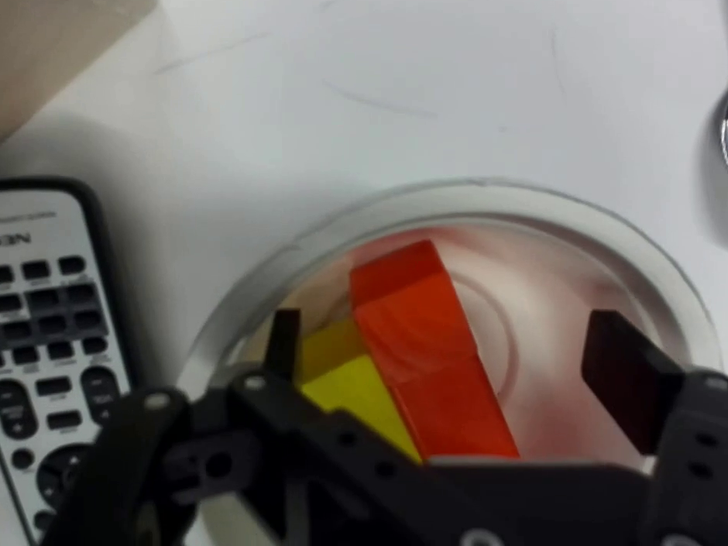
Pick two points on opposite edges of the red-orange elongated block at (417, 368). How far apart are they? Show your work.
Real size ~ 3.0 cm
Edge pixels: (382, 383), (476, 346)
Size in pixels = sqrt((476 - 382)**2 + (383 - 346)**2) = 101 px
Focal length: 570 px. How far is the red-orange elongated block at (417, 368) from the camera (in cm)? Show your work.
Distance = focal length * real size / size in pixels = 570 * 3.0 / 101 = 16.9 cm
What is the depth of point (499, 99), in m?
0.19
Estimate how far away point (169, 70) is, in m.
0.17
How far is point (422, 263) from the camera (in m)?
0.17
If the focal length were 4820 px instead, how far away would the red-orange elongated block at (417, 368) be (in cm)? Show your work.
Distance = focal length * real size / size in pixels = 4820 * 3.0 / 101 = 143.2 cm
